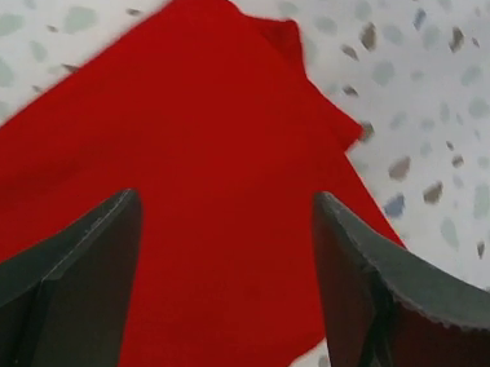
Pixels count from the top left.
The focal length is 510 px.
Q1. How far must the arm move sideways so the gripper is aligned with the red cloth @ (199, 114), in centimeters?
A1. 2.2 cm left.

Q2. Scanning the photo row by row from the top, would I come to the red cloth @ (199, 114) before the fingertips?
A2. Yes.

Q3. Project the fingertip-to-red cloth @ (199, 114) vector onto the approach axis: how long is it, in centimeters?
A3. Roughly 12.0 cm.

